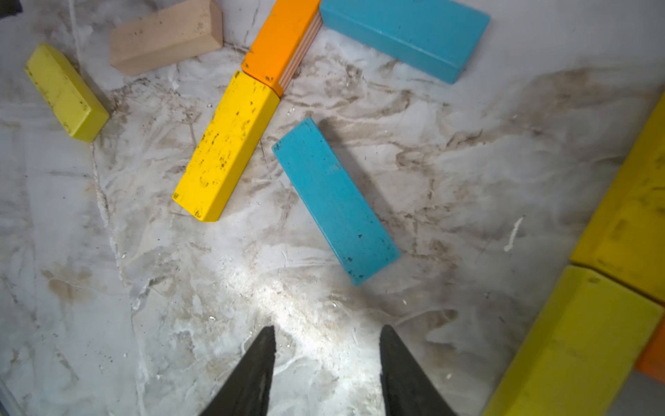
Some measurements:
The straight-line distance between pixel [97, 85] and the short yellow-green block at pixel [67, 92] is 2.1 centimetres.
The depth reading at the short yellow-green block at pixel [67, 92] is 18.7 centimetres.
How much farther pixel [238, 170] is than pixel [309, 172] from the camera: 2.1 centimetres.
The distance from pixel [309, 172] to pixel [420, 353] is 11.1 centimetres.
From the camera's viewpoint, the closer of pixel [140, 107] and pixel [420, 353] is pixel [420, 353].
